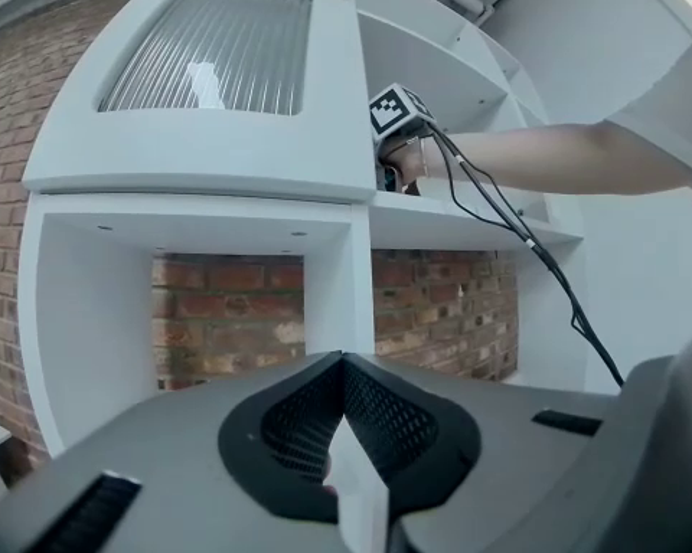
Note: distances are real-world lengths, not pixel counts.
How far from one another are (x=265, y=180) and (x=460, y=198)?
54.5 centimetres

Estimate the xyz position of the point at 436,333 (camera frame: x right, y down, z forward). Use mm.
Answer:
(260, 170, 611)

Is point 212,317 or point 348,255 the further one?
point 212,317

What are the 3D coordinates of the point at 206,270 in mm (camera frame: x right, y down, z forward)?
(-281, -6, 400)

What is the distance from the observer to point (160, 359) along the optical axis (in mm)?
364

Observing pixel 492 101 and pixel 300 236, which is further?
pixel 492 101

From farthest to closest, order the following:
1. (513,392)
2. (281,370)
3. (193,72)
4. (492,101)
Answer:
(492,101) > (193,72) > (281,370) > (513,392)

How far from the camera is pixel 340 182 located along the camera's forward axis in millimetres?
147

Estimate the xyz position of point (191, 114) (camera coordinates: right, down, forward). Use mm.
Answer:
(-113, -112, 110)

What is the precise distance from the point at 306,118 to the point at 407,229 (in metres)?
0.191

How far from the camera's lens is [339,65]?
14.8cm

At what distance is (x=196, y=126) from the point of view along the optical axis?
112mm

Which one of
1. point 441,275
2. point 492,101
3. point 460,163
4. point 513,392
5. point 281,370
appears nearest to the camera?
point 513,392

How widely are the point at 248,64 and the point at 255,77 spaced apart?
0.066 ft

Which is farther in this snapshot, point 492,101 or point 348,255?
point 492,101

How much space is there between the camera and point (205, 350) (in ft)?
1.313

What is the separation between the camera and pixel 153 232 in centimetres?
16.7

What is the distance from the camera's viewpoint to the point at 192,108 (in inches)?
4.33

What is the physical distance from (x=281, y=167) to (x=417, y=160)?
0.212 m

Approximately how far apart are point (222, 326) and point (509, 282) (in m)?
0.978

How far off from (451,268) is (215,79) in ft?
2.273

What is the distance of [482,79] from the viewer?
0.294 m

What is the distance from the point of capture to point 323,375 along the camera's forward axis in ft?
0.305
